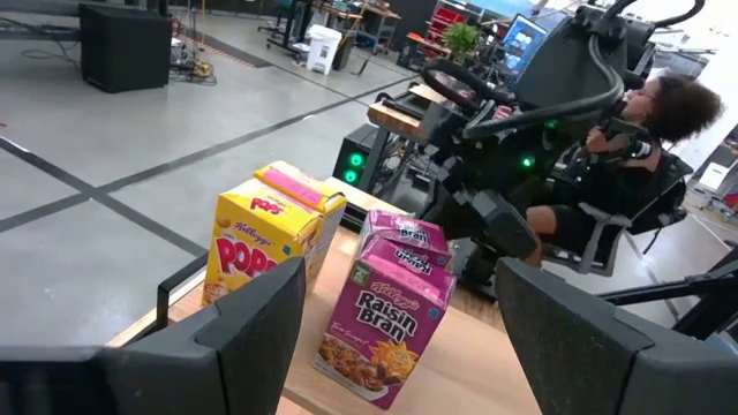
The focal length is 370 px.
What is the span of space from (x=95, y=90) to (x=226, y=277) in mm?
3233

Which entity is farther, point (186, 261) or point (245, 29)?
point (245, 29)

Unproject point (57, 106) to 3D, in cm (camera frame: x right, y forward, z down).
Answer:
(-202.7, 237.9, -67.2)

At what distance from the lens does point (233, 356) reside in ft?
0.202

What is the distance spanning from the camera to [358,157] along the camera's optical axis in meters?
2.322

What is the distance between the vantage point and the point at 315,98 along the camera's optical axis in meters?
4.349

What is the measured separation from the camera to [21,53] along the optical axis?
2.820 metres

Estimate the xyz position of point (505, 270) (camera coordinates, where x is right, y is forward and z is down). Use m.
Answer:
(0.036, 0.100, 0.016)

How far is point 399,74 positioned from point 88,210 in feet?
15.252

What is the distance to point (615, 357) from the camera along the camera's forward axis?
0.204ft

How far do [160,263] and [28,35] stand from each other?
253.5cm

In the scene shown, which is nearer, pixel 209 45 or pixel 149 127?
pixel 149 127

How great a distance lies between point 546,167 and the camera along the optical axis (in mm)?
315

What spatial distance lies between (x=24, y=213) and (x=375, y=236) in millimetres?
1982

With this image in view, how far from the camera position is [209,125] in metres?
2.887

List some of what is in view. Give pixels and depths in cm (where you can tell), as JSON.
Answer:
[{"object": "boxes", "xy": [391, 302], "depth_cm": 26.4}, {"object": "person", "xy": [647, 127]}]

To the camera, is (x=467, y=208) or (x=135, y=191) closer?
(x=467, y=208)

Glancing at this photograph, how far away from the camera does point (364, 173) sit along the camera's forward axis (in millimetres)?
2230
